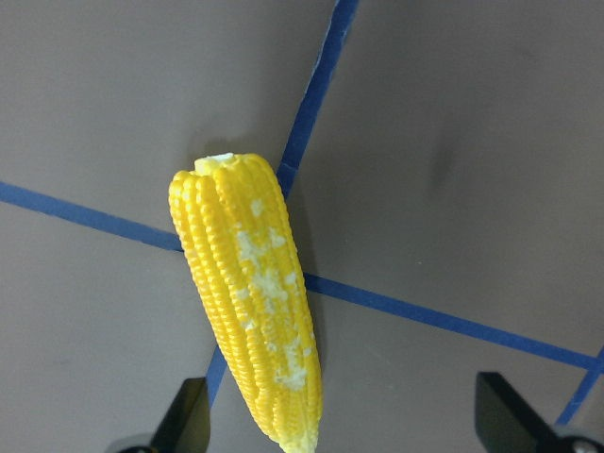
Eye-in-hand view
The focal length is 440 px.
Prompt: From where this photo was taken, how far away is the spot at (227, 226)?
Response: 18.7 centimetres

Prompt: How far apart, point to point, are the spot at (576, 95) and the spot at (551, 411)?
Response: 21.2 centimetres

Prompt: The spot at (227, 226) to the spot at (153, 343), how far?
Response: 11.2 centimetres

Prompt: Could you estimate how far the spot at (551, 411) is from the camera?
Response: 30.3 centimetres

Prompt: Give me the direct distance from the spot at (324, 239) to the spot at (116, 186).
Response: 11.3 centimetres

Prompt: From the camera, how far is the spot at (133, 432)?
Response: 27.6 centimetres

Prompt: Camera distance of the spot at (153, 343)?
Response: 25.6 centimetres

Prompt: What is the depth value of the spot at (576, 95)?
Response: 23.3 centimetres

